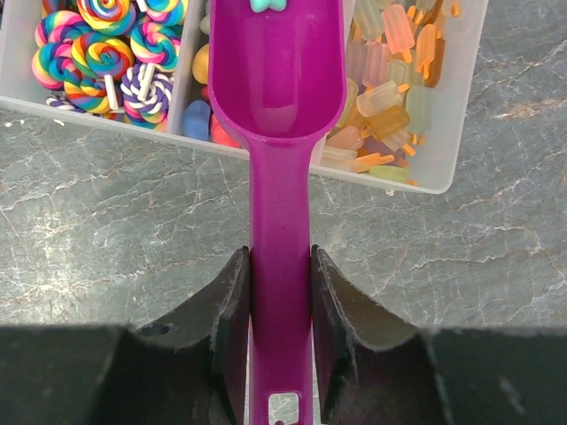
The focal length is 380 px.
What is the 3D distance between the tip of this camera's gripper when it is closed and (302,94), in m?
0.079

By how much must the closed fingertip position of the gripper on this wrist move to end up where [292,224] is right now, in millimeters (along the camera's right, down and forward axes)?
(4, -13, -8)

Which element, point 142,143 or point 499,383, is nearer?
point 499,383

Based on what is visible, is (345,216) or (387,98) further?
(345,216)

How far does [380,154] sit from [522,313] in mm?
172

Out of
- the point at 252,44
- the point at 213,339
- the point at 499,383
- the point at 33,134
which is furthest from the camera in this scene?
the point at 33,134

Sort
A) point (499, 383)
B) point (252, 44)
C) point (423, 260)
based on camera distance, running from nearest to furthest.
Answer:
point (499, 383)
point (252, 44)
point (423, 260)

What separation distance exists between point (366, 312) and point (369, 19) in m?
0.199

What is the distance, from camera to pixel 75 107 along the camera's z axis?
0.186 meters

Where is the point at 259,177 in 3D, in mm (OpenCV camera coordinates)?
(-9, -13, 145)

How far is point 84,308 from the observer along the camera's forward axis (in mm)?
226

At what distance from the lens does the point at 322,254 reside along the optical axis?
0.136m

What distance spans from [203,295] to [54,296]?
170 mm

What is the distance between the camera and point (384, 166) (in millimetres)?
224

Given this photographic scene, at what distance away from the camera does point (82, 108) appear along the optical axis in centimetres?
18.4

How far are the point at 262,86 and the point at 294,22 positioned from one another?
36 mm

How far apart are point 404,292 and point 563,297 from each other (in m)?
0.132

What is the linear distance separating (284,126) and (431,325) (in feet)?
0.601

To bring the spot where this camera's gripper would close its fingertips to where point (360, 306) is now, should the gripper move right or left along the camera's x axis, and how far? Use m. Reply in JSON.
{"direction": "right", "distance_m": 0.018}

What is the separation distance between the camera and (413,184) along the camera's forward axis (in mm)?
216

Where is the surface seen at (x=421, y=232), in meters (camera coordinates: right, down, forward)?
(0.094, 0.014, 0.261)

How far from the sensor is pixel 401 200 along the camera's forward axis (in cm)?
25.6

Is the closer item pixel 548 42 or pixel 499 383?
pixel 499 383

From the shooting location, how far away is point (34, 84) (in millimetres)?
186

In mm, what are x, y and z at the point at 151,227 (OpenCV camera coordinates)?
(-79, 9, 229)

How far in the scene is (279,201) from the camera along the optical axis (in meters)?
0.142

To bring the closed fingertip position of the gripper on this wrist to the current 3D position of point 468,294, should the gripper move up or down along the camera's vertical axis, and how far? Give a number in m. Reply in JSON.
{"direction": "down", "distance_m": 0.041}
